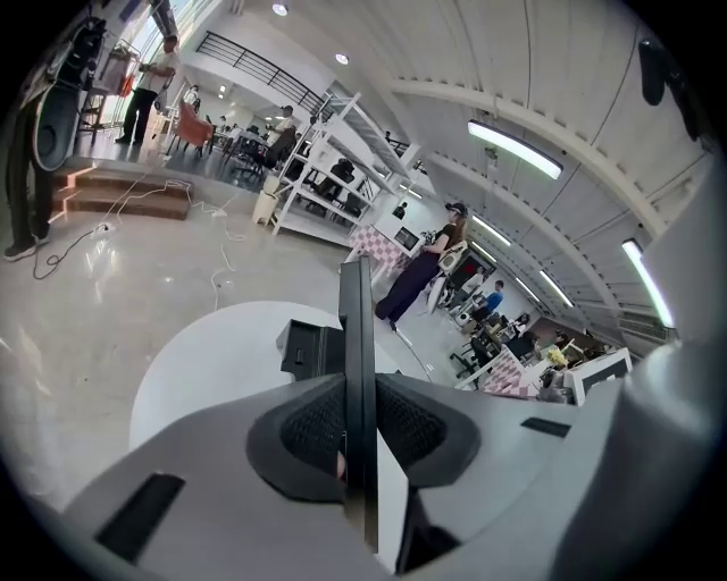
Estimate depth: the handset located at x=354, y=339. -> 10cm
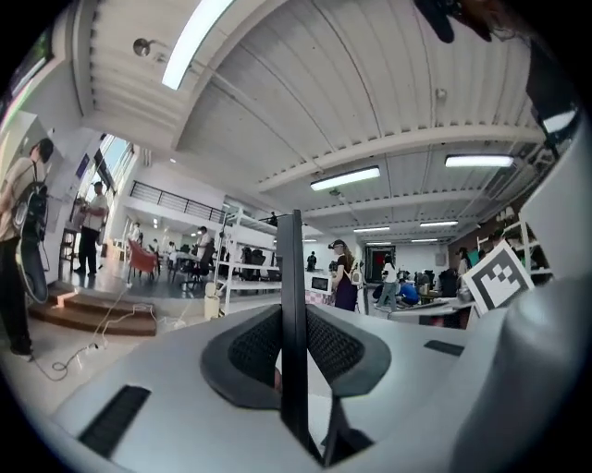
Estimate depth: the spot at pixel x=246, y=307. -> 241cm
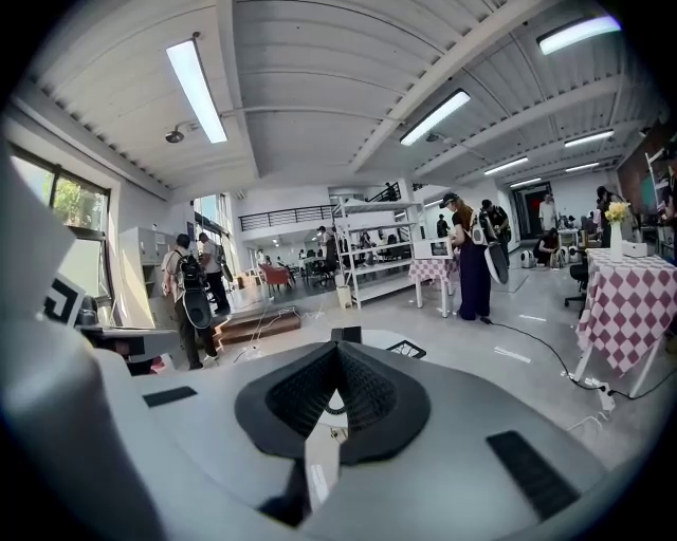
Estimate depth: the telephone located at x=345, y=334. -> 57cm
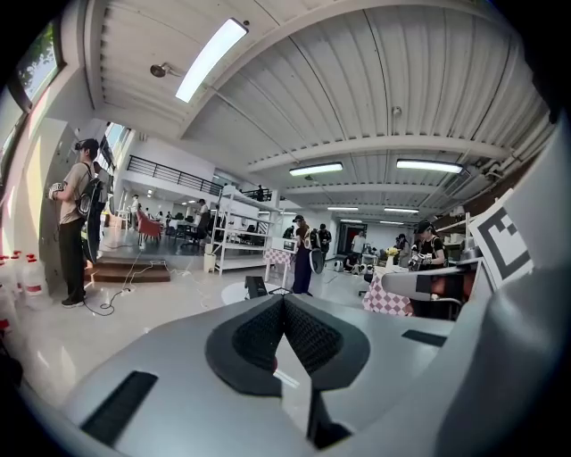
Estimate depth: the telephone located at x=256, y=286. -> 83cm
